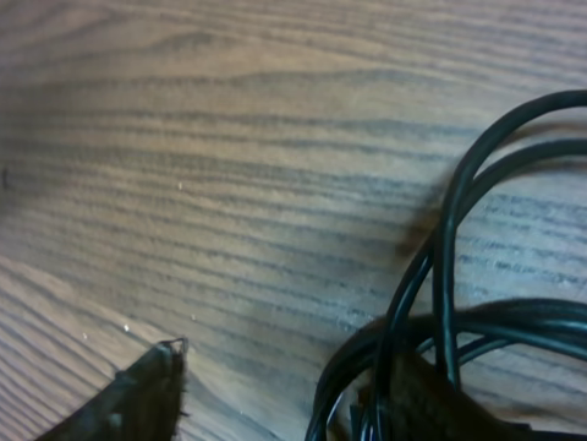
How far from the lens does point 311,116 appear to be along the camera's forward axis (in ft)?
0.483

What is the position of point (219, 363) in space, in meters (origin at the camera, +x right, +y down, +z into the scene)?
(-0.026, 0.051, 0.141)

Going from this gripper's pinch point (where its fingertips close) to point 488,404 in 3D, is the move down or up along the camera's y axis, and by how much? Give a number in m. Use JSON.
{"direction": "down", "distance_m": 0.021}

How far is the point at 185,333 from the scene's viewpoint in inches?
5.75

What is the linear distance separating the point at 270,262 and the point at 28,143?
0.428ft

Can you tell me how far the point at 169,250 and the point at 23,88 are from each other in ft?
0.379

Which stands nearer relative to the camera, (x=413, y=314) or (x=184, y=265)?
(x=413, y=314)

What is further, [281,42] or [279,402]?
[281,42]

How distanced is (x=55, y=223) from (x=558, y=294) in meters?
0.190

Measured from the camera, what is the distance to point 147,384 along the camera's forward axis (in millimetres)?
71

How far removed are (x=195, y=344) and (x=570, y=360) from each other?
120 millimetres

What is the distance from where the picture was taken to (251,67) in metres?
0.157

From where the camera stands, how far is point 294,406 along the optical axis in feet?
0.433

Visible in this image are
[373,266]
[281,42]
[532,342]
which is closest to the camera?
[532,342]

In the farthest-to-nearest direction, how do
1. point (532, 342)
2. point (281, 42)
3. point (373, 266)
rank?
point (281, 42), point (373, 266), point (532, 342)

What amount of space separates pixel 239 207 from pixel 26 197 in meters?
0.103

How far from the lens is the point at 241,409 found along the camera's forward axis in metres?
0.136

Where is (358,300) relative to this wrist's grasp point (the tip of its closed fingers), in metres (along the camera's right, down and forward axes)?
(0.022, -0.008, 0.037)

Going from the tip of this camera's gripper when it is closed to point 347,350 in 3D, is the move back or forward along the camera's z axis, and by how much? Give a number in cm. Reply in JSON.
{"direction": "forward", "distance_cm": 3.2}

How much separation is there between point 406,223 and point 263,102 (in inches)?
2.80

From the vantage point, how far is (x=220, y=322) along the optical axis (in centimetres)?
14.3

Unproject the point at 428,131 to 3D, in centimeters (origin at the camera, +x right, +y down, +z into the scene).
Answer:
(4.6, -3.0, 13.5)

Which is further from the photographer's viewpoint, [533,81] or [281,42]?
[281,42]

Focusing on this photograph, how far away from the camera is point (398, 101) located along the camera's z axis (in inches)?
5.50

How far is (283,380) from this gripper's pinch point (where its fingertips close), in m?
0.044

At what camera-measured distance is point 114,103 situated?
0.172m

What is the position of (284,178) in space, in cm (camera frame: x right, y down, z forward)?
(-0.3, -1.6, 14.6)
